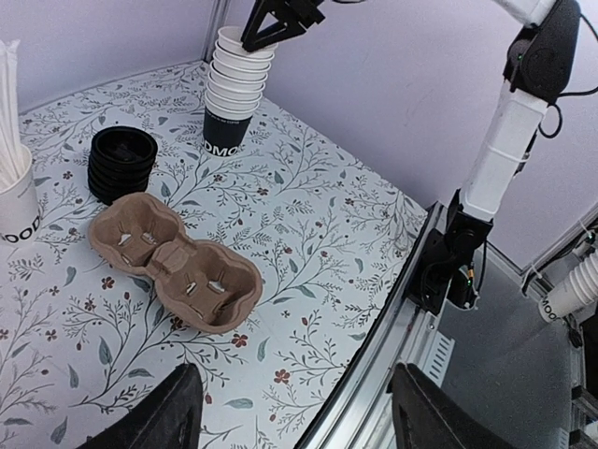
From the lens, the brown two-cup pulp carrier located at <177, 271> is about 32.7 cm away.
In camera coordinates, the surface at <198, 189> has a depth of 46.8 cm.
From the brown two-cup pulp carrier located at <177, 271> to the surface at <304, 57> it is 58.8 cm.
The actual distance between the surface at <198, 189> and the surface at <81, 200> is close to 17.8 cm.
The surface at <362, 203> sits 58.3 cm from the camera.
